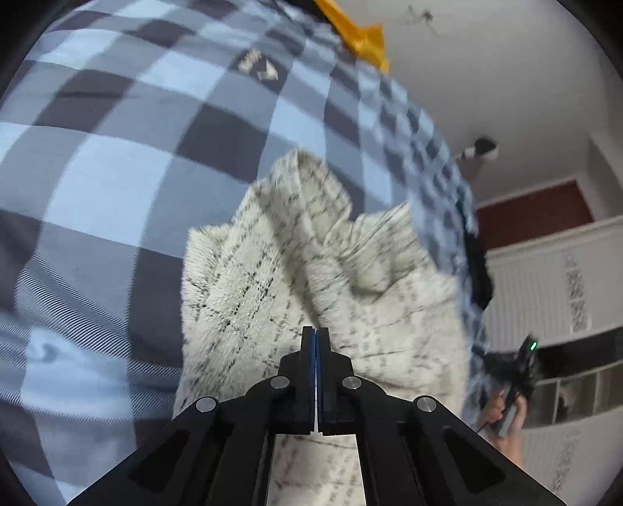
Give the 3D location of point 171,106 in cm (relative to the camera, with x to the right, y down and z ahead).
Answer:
(-13.7, -15.6, 15.8)

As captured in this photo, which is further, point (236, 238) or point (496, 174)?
point (496, 174)

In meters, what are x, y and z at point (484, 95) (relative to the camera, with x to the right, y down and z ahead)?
(1.504, -1.552, 1.304)

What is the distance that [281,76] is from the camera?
0.273 meters

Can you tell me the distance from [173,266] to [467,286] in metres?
0.940

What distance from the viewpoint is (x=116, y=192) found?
0.402 feet

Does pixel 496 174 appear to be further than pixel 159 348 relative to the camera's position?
Yes

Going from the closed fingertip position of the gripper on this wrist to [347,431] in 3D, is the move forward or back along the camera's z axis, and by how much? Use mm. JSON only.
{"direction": "back", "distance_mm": 64}

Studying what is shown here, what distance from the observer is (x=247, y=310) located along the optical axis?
0.162m

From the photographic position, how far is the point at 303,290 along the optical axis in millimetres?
191

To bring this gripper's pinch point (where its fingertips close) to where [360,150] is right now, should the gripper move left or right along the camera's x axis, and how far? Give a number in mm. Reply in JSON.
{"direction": "right", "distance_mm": 77}

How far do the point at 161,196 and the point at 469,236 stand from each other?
1043 millimetres

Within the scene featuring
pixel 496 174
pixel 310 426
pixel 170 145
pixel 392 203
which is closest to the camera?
pixel 310 426

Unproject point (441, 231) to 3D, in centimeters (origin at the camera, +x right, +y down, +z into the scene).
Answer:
(36.9, -11.0, 63.0)

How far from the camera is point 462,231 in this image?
2.858ft

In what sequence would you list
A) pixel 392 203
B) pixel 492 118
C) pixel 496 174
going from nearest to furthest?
pixel 392 203 < pixel 492 118 < pixel 496 174

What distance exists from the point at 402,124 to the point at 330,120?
0.415 metres

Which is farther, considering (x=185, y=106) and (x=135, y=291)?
(x=185, y=106)

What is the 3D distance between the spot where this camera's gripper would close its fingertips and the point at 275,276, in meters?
0.066

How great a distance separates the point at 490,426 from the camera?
0.256 m

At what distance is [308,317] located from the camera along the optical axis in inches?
7.51

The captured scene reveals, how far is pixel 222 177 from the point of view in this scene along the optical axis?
0.614ft

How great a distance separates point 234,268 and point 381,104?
60.3 centimetres

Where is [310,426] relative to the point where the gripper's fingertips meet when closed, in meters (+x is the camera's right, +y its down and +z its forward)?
(-0.001, 0.016, -0.065)

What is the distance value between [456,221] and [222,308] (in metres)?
0.924

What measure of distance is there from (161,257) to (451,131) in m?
2.620

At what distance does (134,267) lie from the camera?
0.128m
